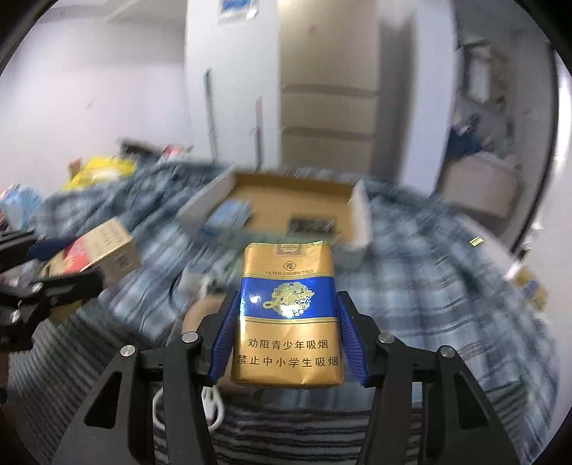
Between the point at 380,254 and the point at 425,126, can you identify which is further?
the point at 425,126

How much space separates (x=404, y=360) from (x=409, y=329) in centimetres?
15.8

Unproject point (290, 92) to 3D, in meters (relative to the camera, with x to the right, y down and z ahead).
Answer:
(0.030, -0.768, 0.972)

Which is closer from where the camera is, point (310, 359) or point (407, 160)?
point (310, 359)

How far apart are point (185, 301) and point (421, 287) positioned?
0.883 ft

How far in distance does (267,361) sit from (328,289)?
4.5cm

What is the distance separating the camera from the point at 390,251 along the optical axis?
0.279m

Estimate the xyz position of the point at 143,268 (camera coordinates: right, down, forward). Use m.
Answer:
(-0.185, 0.038, 0.243)

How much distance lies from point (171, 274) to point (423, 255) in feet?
1.105

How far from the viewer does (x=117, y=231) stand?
0.122m

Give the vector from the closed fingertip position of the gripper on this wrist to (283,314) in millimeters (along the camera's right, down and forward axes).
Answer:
(-2, -2, -33)

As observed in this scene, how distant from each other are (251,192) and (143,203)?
0.205 m

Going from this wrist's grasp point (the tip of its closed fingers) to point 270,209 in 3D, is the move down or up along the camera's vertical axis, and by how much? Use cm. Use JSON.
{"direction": "up", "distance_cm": 8.6}

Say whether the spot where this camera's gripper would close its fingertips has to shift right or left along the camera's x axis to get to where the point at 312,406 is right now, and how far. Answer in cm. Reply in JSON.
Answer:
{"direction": "right", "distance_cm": 2.0}

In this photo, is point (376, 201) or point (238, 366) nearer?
point (238, 366)

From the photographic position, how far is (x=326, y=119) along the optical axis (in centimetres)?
102.7

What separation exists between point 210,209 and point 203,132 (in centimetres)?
168.8

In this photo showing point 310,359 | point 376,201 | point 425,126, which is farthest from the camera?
point 425,126

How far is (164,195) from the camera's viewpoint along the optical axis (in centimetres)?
36.9

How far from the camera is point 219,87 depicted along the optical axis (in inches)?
55.35

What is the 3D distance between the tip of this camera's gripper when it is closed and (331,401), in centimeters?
9.6

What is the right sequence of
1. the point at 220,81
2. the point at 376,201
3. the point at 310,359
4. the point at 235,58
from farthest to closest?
the point at 220,81
the point at 235,58
the point at 376,201
the point at 310,359

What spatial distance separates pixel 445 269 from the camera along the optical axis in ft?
0.778

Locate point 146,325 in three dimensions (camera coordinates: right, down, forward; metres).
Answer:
(-0.138, 0.086, 0.174)

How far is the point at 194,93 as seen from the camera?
1.455 meters

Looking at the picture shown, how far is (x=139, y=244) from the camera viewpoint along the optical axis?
0.266 m

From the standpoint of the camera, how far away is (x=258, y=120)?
51.40 inches
